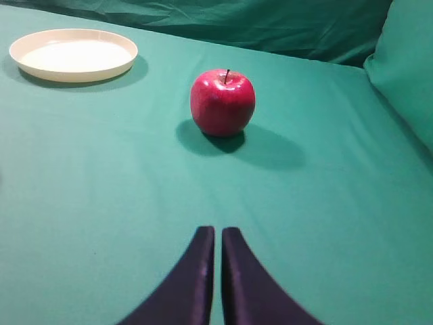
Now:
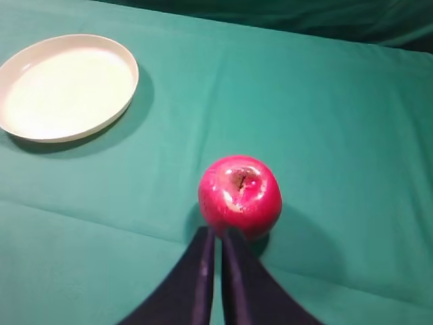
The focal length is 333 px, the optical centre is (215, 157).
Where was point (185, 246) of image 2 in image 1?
[177, 141]
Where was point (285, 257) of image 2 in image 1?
[258, 150]
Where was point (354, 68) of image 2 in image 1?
[302, 69]
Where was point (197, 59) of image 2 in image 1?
[183, 55]
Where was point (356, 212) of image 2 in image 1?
[310, 131]
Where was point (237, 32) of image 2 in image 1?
[214, 46]
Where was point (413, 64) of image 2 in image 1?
[343, 70]
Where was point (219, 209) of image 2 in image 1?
[210, 90]
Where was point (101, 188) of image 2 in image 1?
[105, 108]
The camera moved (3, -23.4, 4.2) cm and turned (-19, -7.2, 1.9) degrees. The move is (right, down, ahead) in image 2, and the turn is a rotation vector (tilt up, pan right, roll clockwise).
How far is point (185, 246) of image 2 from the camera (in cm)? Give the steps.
In image 1: (177, 141)
Lens distortion: small
Corrected for the turn = (177, 141) rotated by (19, 7.2, -1.9) degrees = (216, 25)
Shift in y = 25 - 246 = -221 px
Pixels from centre = 25 - 157 = -132 px
Depth = (focal length * move down - pixels from centre * move ahead) / shift = (333 * (-23.4) - (-132) * 4.2) / (-221) = (-7792.2 - (-554.4)) / (-221) = -7237.8 / (-221) = 32.8 cm
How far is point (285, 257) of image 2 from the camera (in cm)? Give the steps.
In image 1: (258, 150)
Lens distortion: small
Corrected for the turn = (258, 150) rotated by (19, 7.2, -1.9) degrees = (304, 30)
Shift in y = 30 - 257 = -227 px
Pixels from centre = 30 - 157 = -127 px
Depth = (focal length * move down - pixels from centre * move ahead) / shift = (333 * (-23.4) - (-127) * 4.2) / (-227) = (-7792.2 - (-533.4)) / (-227) = -7258.8 / (-227) = 32.0 cm
